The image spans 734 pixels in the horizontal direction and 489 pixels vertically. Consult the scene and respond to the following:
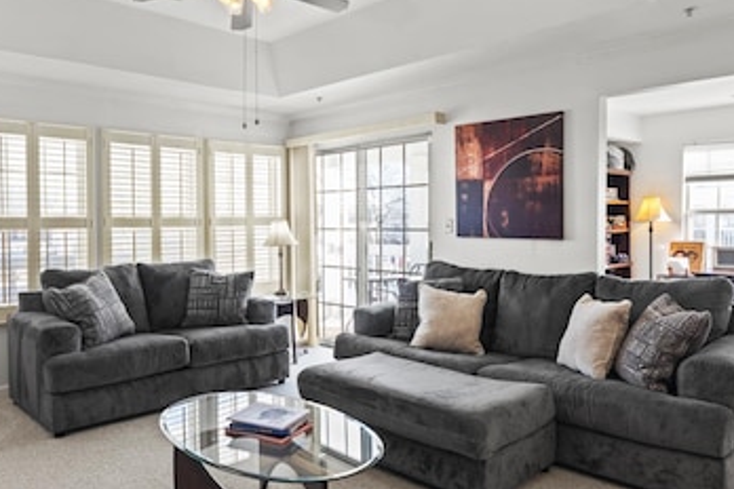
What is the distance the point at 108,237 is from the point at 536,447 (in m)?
3.75

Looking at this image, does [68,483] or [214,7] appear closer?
[68,483]

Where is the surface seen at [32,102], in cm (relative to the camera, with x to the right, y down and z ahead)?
(-259, -110, 479)

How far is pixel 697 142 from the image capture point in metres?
6.81

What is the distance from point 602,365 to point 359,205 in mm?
3276

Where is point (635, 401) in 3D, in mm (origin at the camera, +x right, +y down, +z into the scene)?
(1253, 733, 3050)

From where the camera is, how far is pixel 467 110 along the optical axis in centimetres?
517

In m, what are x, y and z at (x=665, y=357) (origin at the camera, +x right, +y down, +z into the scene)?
(1.44, 0.54, 3.15)

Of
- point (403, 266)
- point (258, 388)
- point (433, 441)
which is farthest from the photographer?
point (403, 266)

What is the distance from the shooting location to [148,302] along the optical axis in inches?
193

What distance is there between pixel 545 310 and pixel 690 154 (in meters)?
4.04

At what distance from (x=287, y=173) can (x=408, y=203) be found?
4.96 ft

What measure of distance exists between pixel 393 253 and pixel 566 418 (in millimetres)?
2868

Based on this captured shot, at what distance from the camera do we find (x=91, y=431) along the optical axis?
388 cm

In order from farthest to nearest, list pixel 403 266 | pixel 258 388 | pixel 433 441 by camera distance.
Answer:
pixel 403 266 > pixel 258 388 > pixel 433 441

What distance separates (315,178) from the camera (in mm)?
6502

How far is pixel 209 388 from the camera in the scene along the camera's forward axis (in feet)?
14.8

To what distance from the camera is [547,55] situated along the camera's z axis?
14.9 ft

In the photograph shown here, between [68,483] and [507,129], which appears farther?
[507,129]

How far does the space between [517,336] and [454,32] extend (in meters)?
2.01

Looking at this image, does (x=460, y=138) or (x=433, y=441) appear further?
(x=460, y=138)

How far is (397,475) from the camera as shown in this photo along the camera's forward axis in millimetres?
3243

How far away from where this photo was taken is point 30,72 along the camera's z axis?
4.54 meters
